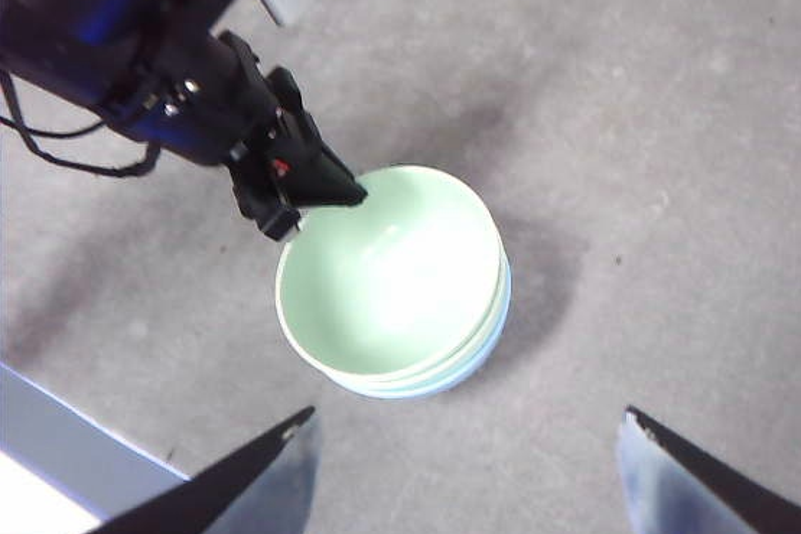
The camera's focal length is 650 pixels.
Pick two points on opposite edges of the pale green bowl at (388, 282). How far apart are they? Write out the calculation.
Actual size ~ 13.6 cm
Opposite edges: (292, 345), (485, 209)
Apparent size = sqrt((485 - 292)**2 + (345 - 209)**2) = 236 px
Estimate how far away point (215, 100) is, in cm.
31.9
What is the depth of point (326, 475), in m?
0.415
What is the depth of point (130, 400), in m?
0.464
